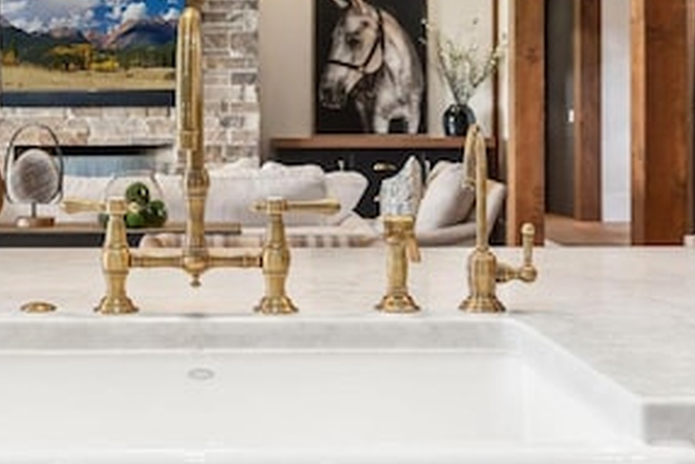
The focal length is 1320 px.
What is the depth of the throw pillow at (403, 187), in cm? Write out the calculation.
Endpoints: (413, 155), (413, 217)
Actual size ≈ 29.0 cm
Size in pixels = 217 - 155 = 62 px
Depth = focal length × actual size / size in pixels = 1320 × 29.0 / 62 = 617.4 cm
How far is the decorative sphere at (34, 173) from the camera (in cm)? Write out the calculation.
Endpoints: (34, 148), (34, 205)
Actual size ≈ 19.6 cm
Size in pixels = 205 - 148 = 57 px
Depth = focal length × actual size / size in pixels = 1320 × 19.6 / 57 = 453.9 cm
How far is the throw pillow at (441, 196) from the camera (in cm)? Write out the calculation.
Endpoints: (444, 161), (444, 228)
Actual size ≈ 28.0 cm
Size in pixels = 228 - 161 = 67 px
Depth = focal length × actual size / size in pixels = 1320 × 28.0 / 67 = 551.6 cm
